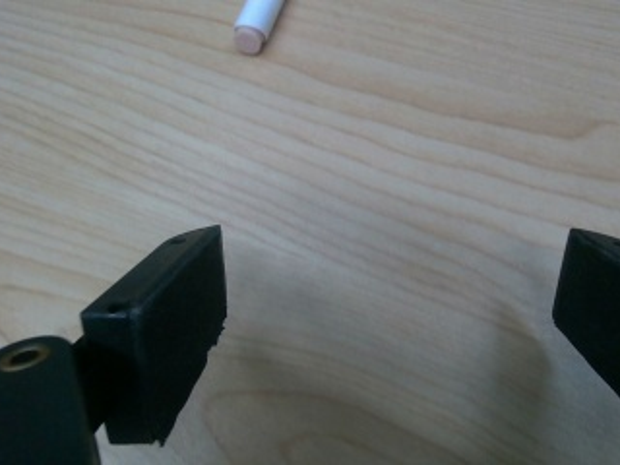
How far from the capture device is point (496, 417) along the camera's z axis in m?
0.10

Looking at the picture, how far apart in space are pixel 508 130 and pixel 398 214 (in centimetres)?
5.0

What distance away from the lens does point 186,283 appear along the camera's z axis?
0.08 metres

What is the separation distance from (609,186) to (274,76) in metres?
0.12

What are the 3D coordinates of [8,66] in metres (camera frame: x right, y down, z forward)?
(-0.116, -0.064, 0.173)

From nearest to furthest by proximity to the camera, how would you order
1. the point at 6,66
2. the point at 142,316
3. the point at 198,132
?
the point at 142,316
the point at 198,132
the point at 6,66

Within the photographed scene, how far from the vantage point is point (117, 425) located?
69 millimetres

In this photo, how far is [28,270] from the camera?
0.417ft

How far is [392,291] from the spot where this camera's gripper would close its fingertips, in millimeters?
10

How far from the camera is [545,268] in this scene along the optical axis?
0.363ft

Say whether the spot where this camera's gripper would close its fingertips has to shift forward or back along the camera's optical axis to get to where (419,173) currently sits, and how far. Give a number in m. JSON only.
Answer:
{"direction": "forward", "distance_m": 0.019}

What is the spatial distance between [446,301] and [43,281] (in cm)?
11.2

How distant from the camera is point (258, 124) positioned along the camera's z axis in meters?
0.15

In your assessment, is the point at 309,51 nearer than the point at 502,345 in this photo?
No

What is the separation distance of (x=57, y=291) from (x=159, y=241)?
0.098 ft

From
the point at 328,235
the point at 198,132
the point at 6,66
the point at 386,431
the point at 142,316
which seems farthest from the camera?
the point at 6,66

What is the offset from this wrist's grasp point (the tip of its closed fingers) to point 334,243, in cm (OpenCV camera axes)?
(-1.2, -0.3, 1.0)

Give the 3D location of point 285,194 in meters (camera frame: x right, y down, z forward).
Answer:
(-0.007, -0.012, 0.131)

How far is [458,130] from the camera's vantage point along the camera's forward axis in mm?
137

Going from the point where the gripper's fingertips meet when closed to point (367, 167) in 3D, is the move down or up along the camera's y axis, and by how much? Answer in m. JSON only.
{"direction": "up", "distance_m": 0.027}

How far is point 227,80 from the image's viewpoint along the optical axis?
0.519 ft

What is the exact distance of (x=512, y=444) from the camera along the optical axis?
0.09m

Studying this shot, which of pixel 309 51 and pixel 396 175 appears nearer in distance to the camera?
pixel 396 175

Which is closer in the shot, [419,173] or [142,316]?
[142,316]

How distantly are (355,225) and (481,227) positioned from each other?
0.04 meters

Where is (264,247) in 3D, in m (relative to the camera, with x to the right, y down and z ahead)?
(-0.013, 0.004, 0.123)

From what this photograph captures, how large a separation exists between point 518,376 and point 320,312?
0.05 m
